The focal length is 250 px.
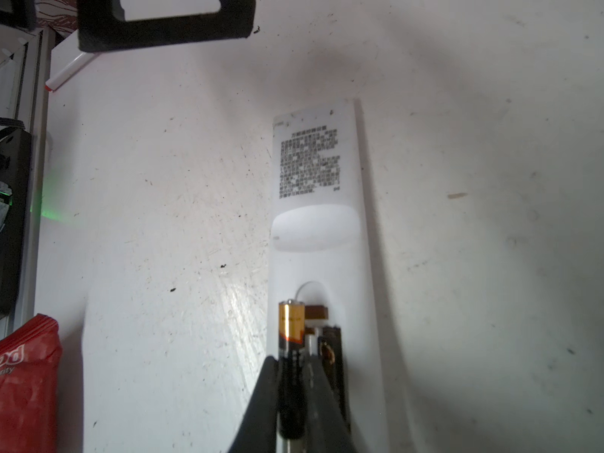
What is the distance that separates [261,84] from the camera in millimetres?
187

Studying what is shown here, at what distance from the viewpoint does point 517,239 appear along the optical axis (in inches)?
4.39

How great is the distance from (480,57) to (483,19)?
2.8 centimetres

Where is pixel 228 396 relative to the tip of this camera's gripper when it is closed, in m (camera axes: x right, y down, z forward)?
(-0.031, 0.030, 0.031)

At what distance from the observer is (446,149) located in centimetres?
13.2

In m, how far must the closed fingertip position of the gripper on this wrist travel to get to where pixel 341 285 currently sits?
0.04

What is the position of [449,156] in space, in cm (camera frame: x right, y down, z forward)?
(7.4, -3.3, 13.1)

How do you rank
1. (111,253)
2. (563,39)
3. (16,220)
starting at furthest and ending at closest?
(16,220) > (111,253) > (563,39)

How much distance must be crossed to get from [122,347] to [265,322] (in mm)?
95

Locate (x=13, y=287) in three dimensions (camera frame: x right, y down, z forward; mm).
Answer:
(-228, 45, 192)

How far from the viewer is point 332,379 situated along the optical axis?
99 millimetres

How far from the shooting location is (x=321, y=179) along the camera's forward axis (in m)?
0.13

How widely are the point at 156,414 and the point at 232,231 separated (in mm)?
98

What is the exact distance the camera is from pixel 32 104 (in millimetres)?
296

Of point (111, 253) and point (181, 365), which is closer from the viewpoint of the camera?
point (181, 365)

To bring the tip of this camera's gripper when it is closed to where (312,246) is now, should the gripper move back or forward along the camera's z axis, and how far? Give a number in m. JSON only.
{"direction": "forward", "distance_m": 0.023}

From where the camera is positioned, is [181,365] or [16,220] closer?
[181,365]

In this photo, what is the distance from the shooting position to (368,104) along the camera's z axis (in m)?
0.15

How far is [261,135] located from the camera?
0.17 m

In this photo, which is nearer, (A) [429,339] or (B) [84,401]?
(A) [429,339]

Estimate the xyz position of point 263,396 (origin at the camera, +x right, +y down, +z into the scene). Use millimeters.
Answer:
(-11, 45, 72)

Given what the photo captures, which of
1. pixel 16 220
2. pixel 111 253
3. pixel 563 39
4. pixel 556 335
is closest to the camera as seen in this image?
pixel 556 335

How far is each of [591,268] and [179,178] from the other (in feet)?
0.72

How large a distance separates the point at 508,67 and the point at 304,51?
0.12m

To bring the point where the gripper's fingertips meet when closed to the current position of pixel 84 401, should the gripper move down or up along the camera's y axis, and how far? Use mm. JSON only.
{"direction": "down", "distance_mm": 48}

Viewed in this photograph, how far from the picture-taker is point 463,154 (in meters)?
0.13

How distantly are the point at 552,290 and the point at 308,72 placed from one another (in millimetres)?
171
